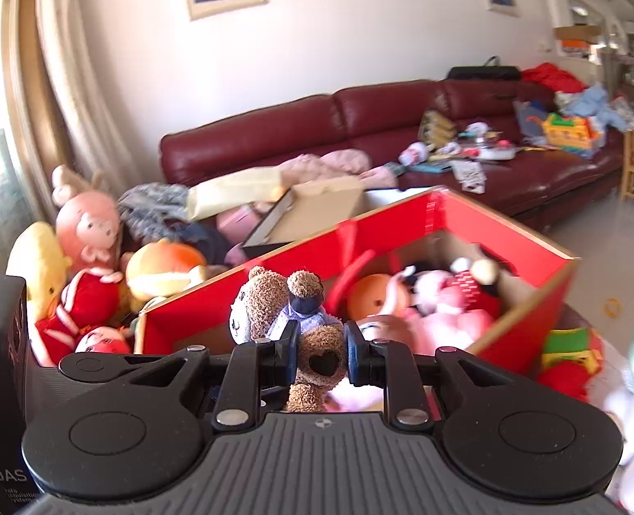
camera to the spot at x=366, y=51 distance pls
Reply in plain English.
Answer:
The range from the camera to the spot at x=366, y=51 is 1.53 metres.
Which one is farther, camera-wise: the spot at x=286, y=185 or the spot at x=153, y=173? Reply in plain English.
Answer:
Of the spot at x=286, y=185 and the spot at x=153, y=173, the one farther from the camera is the spot at x=153, y=173.
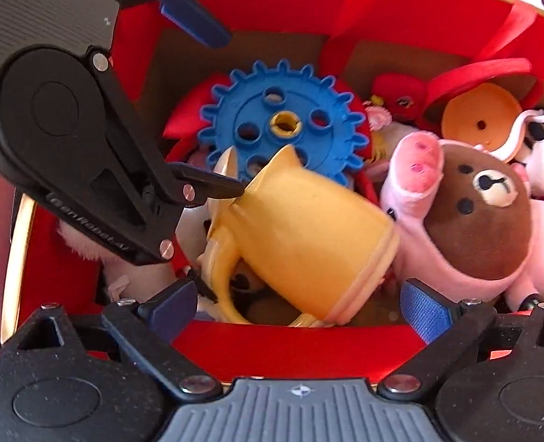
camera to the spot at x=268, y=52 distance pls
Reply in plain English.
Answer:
The range from the camera to the spot at x=268, y=52 is 0.29 metres.
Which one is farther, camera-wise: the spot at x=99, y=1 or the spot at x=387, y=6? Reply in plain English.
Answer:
Of the spot at x=99, y=1 and the spot at x=387, y=6, the one farther from the camera is the spot at x=387, y=6.
